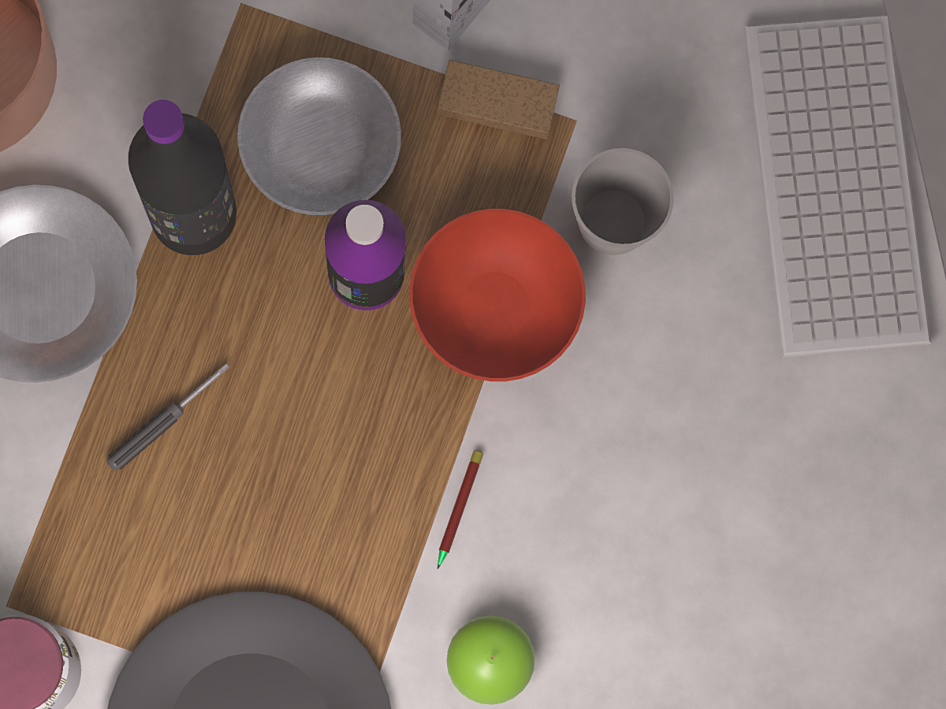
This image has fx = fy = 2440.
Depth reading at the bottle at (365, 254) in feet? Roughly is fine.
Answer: 6 feet
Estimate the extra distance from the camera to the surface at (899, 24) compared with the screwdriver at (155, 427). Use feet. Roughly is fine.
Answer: 3 feet
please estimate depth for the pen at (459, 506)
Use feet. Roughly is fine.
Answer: 7 feet
